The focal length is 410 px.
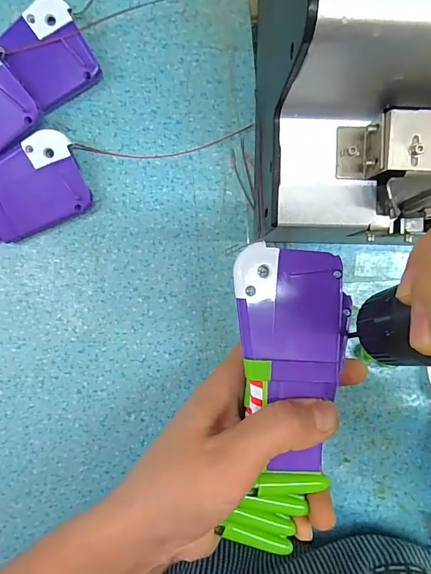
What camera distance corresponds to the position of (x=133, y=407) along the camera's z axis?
0.911 ft

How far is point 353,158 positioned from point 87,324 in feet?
0.631

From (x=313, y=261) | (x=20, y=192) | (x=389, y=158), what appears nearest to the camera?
(x=389, y=158)

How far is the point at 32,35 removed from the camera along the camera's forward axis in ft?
0.822

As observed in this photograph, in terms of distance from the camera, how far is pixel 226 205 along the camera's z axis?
276mm

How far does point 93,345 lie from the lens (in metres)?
0.276

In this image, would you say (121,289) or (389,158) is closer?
(389,158)

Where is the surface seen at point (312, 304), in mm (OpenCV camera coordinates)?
(47, 8, 199)

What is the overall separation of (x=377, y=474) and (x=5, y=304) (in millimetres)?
278

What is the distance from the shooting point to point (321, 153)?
0.649ft

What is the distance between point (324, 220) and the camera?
19.8 cm

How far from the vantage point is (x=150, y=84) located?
274 millimetres

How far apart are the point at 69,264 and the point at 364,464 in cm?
24.3

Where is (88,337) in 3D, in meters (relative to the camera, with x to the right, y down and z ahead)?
(-0.086, 0.034, 0.276)

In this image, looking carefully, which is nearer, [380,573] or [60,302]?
[380,573]

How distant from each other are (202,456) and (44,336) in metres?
0.148

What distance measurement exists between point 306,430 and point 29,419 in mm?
193

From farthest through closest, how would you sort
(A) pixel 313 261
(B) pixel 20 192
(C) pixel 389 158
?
1. (B) pixel 20 192
2. (A) pixel 313 261
3. (C) pixel 389 158

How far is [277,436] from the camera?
0.180 m

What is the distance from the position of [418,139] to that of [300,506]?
7.12 inches

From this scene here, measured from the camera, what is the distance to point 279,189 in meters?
0.198

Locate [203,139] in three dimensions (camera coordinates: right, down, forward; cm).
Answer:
(-0.8, -9.9, 27.5)

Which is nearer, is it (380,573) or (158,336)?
(380,573)
